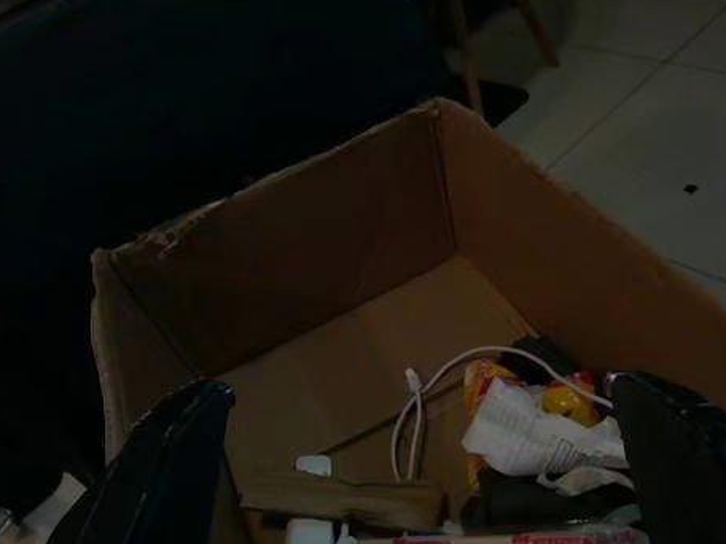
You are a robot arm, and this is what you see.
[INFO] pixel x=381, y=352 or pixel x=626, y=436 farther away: Pixel x=381, y=352.
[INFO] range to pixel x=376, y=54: 52.3 cm.
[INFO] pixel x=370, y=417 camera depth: 52.6 cm.
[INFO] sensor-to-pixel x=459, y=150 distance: 52.8 cm.
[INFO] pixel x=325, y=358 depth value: 58.3 cm.
